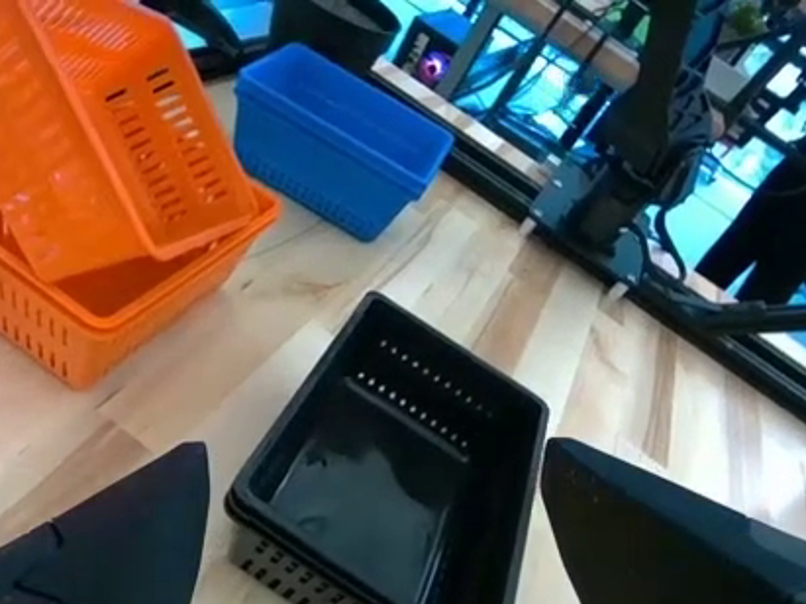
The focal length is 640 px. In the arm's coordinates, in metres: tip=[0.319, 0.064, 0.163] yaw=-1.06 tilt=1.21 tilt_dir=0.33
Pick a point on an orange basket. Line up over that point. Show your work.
Orange basket: at (48, 71)
Spot straight below the gripper: below the image
Error right in the image ≈ -0.098 m
Error up in the image ≈ 0.153 m
Image right, in the arm's axes = (cos(yaw), sin(yaw)) = (cos(-1.06), sin(-1.06)) = (0.489, -0.872)
Image up, in the arm's axes = (-sin(yaw), cos(yaw)) = (0.872, 0.489)
Move = error right · image right + error up · image up = -0.098 · (0.489, -0.872) + 0.153 · (0.872, 0.489) = (0.085, 0.160) m
Goal = tip + move = (0.319, 0.064) + (0.085, 0.160) = (0.404, 0.224) m
Distance to move = √(0.085² + 0.160²) = 0.181 m
Lined up before moving (within 0.02 m)? 0.181 ≥ 0.02, so no
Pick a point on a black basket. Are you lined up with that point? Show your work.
Black basket: at (379, 501)
Spot straight below the gripper: below the image
Error right in the image ≈ 0.095 m
Error up in the image ≈ 0.118 m
Image right, in the arm's axes = (cos(yaw), sin(yaw)) = (cos(-1.06), sin(-1.06)) = (0.489, -0.872)
Image up, in the arm's axes = (-sin(yaw), cos(yaw)) = (0.872, 0.489)
Move = error right · image right + error up · image up = 0.095 · (0.489, -0.872) + 0.118 · (0.872, 0.489) = (0.149, -0.025) m
Goal = tip + move = (0.319, 0.064) + (0.149, -0.025) = (0.468, 0.039) m
Distance to move = √(0.149² + (-0.025)²) = 0.151 m
Lined up (within 0.02 m)? 0.151 ≥ 0.02, so no
